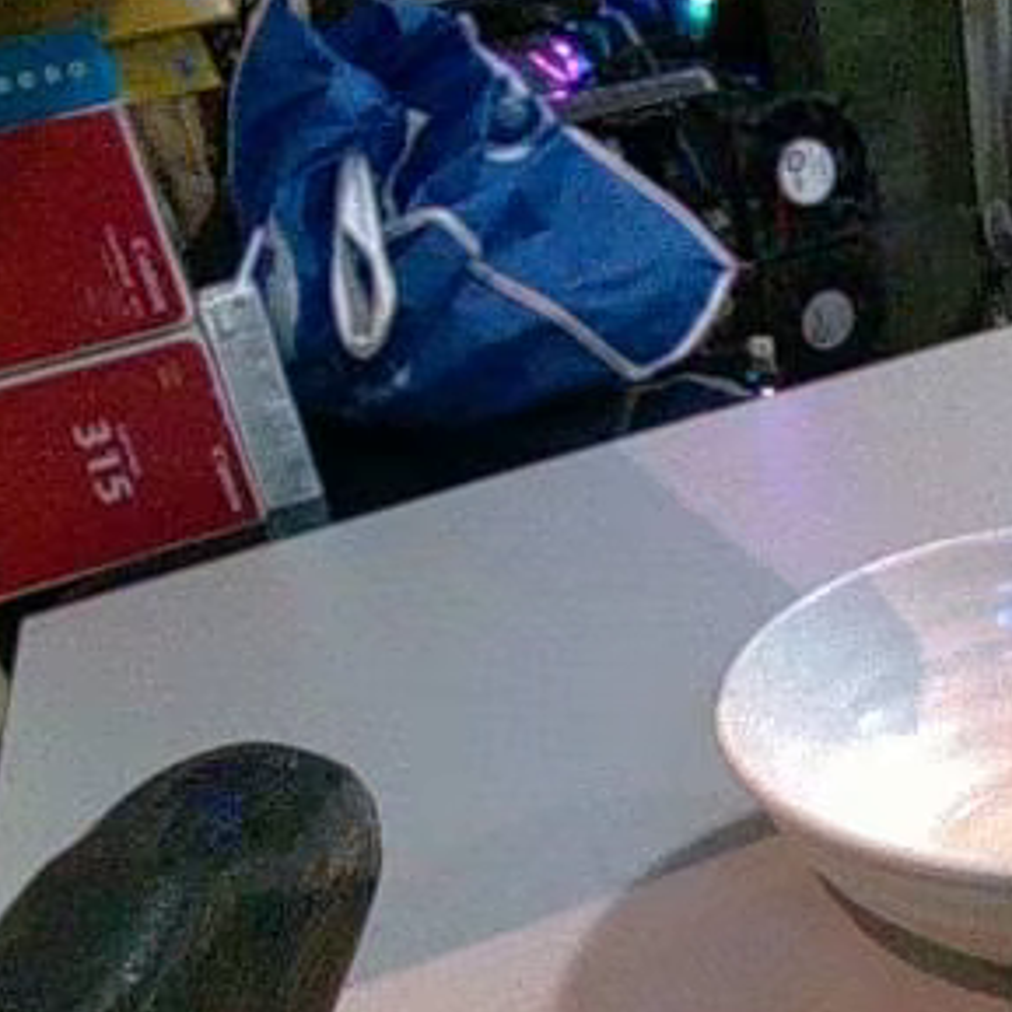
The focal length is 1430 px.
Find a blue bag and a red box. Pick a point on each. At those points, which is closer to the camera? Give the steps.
Blue bag: at (474, 267), depth ≈ 77.2 cm
Red box: at (40, 285), depth ≈ 65.1 cm
Compare the depths: 65.1 < 77.2
Closer: red box
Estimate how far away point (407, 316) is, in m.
0.764
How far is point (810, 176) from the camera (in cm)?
105.0
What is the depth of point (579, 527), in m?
0.588
